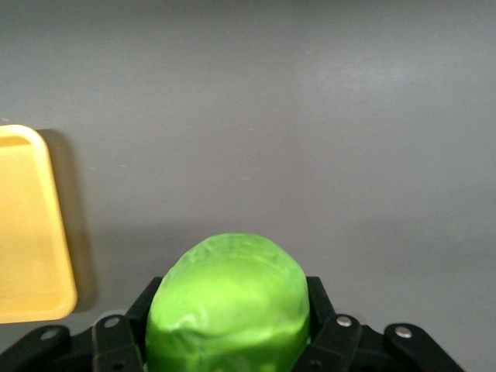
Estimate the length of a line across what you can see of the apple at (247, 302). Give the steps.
Real size: about 6.3 cm
Endpoints: (151, 302), (309, 302)
Size in pixels = 309 - 151 = 158 px
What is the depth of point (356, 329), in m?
0.105
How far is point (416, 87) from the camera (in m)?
0.360
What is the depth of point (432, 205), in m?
0.378
